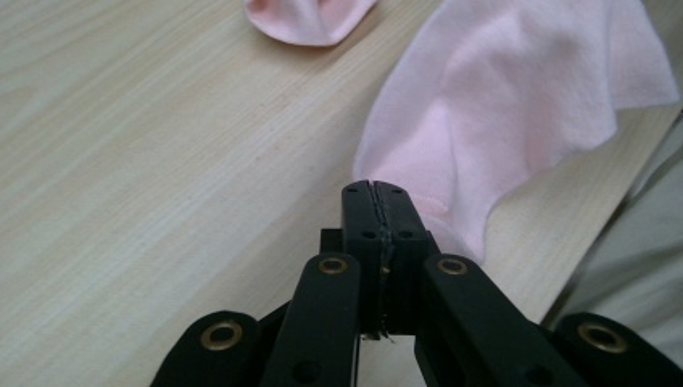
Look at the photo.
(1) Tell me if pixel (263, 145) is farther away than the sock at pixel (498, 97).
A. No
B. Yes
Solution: B.
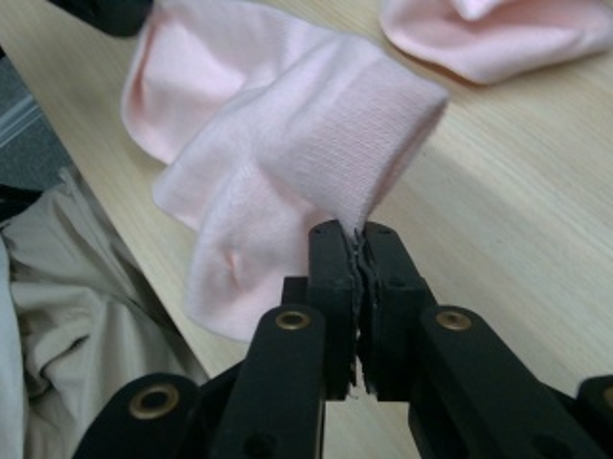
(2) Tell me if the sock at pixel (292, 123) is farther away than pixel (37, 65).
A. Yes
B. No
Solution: B.
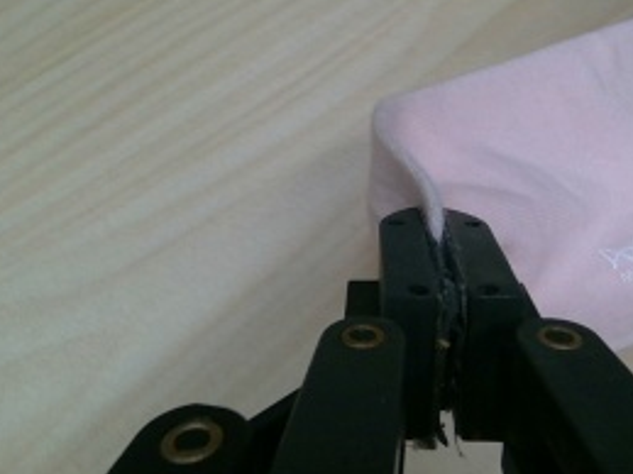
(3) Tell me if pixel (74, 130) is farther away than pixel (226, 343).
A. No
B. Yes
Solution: B.
